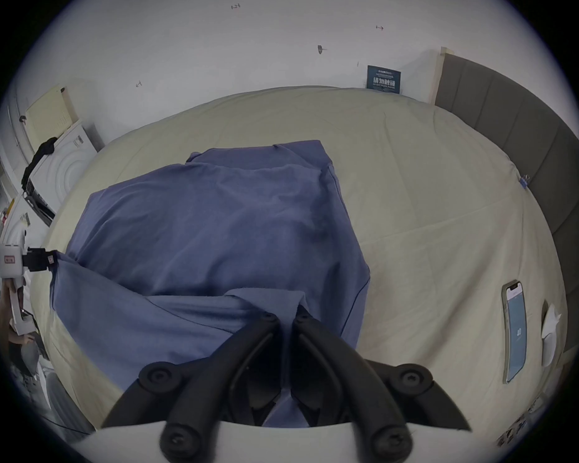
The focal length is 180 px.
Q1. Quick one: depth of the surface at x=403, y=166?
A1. 22.5 cm

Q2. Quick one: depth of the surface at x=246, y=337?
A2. 7.0 cm

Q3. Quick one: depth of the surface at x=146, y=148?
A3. 39.2 cm

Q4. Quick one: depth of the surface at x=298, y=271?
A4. 14.7 cm

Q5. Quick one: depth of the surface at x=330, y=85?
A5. 62.2 cm

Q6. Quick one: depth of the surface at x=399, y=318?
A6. 12.5 cm

